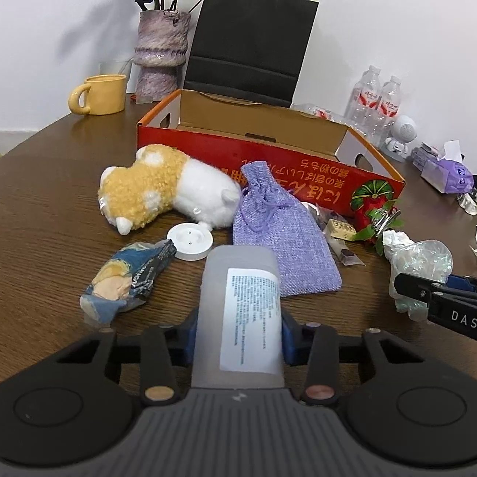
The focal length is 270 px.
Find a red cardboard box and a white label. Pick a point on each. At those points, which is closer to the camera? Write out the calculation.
Red cardboard box: pixel (323, 161), depth ≈ 28.3 cm
White label: pixel (251, 320), depth ≈ 11.6 cm
Depths: 11.6 < 28.3
Answer: white label
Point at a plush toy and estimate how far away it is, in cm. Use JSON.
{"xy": [164, 179], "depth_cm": 23.4}
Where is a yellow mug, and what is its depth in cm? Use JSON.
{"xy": [105, 90], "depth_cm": 44.0}
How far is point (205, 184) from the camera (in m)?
0.240
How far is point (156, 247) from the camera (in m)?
0.206
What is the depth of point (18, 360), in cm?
12.6
